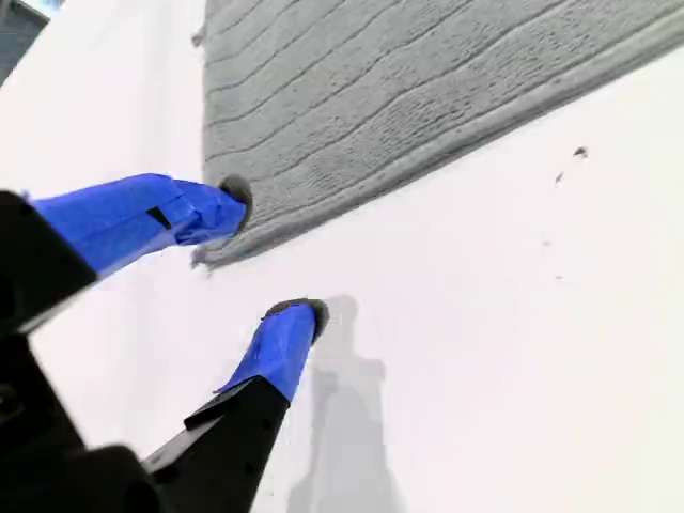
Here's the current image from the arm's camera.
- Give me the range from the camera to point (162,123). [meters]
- 0.316 m.
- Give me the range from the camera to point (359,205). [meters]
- 0.189 m.
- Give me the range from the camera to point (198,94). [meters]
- 0.303 m.
